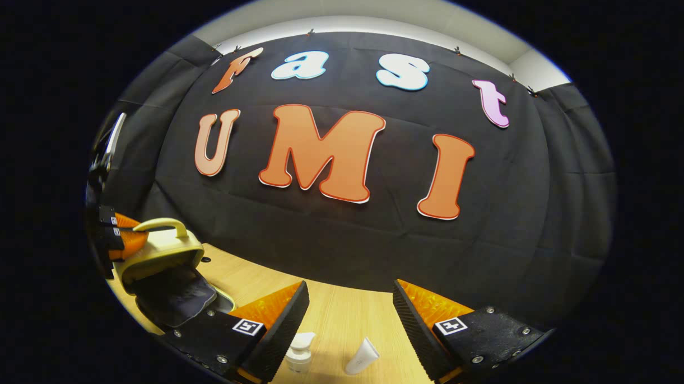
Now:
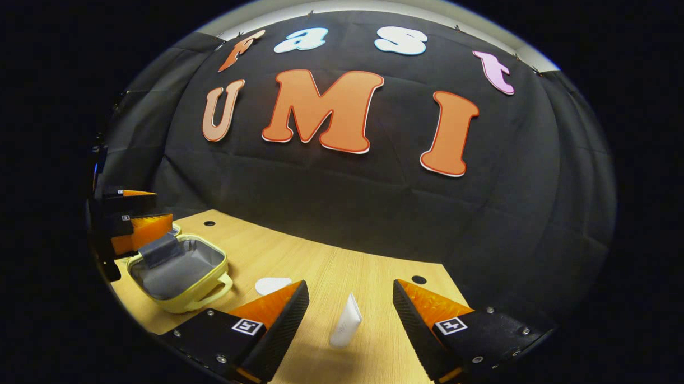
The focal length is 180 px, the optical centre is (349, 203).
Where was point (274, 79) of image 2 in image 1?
[271, 113]
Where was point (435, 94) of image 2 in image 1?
[434, 138]
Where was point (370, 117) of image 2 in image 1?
[370, 165]
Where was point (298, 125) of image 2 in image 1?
[297, 171]
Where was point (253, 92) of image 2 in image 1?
[249, 124]
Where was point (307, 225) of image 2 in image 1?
[306, 267]
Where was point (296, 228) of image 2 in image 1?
[294, 268]
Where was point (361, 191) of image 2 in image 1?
[360, 236]
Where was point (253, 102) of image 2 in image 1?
[249, 137]
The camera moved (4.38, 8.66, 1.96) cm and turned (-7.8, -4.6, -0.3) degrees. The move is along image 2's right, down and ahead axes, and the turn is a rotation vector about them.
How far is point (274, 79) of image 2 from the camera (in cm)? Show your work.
Match in image 1: (271, 113)
Lens distortion: too large to triangulate
Estimated depth ≈ 47.0 cm
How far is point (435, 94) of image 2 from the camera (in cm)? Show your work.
Match in image 1: (434, 138)
Lens distortion: too large to triangulate
Estimated depth ≈ 42.7 cm
